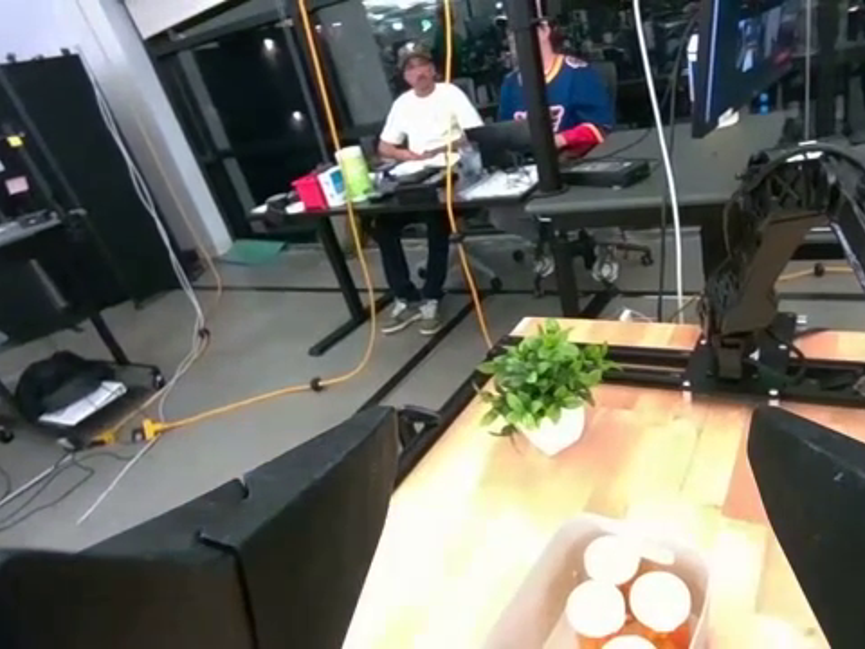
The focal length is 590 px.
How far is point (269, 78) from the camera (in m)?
4.380
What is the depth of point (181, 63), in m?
4.603
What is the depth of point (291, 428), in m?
2.593
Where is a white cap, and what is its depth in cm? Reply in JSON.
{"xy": [597, 610], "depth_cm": 47.1}
